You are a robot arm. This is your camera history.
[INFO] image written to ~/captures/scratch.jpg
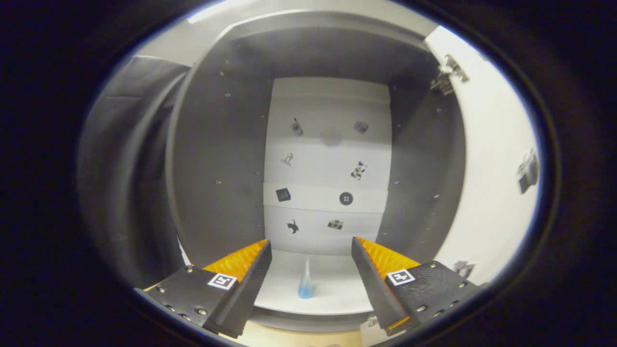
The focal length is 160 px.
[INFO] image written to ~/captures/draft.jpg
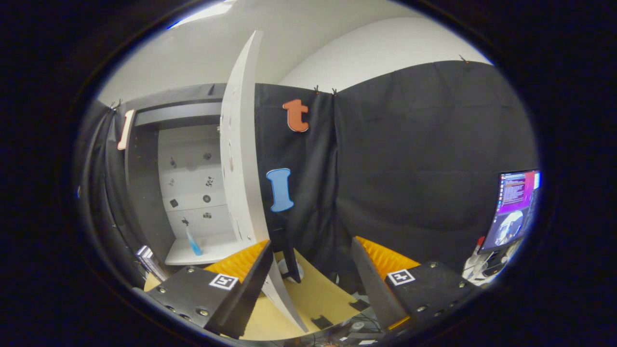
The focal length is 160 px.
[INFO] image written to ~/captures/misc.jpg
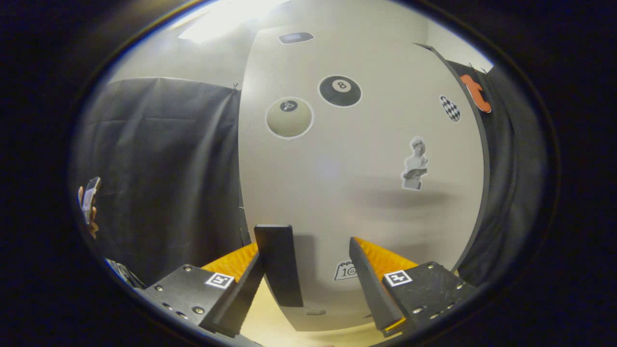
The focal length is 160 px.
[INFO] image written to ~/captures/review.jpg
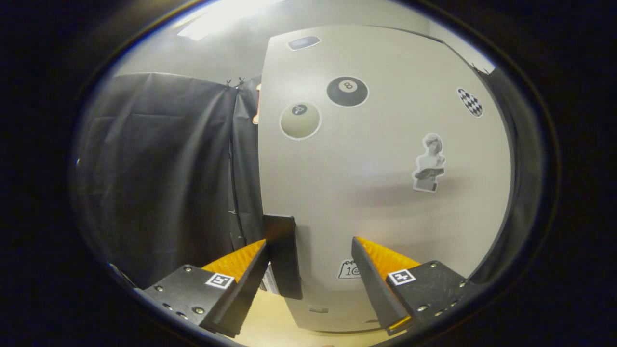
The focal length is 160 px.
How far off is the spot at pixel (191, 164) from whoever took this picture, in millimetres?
613 mm
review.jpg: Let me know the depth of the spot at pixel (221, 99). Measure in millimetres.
742 mm
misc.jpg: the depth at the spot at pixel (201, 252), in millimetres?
600 mm
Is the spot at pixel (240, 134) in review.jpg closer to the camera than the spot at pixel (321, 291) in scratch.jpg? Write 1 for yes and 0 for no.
0
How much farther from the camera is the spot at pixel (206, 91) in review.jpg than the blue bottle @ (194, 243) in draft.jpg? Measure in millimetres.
215 mm
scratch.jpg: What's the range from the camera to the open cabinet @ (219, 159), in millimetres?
235 mm
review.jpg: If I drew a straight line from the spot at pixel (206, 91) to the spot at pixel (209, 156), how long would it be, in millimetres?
473 mm
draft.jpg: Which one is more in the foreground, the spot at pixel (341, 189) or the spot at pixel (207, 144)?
the spot at pixel (207, 144)
